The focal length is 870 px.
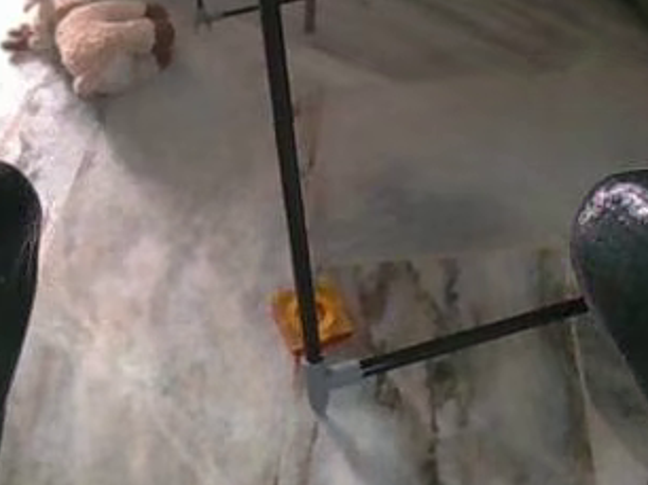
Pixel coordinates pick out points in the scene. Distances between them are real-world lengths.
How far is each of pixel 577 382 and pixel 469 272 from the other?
160 millimetres

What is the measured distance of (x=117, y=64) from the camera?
109.1 centimetres

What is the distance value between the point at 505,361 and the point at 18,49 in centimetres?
76.5

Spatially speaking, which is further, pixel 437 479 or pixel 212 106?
pixel 212 106

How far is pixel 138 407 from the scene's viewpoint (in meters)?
0.87

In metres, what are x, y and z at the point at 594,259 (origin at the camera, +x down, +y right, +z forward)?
(0.002, 0.031, 0.104)

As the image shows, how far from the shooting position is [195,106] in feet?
3.66

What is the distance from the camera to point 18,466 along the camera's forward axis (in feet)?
2.69

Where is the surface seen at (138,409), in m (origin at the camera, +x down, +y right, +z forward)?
(0.164, -0.185, 0.864)

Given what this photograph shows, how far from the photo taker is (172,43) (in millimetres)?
1154

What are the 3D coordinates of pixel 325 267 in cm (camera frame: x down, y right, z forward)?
(2.7, -0.1, 97.7)

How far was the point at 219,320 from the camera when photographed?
3.046ft

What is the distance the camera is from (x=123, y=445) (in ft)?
2.76

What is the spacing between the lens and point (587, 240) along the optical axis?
0.347ft

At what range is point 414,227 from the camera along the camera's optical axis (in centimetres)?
101.6

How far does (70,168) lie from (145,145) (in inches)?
3.80

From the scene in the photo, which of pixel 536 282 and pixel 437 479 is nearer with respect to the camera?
pixel 437 479

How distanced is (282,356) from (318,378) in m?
0.07

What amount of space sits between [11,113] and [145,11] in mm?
222

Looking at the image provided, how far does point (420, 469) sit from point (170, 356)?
0.27 meters
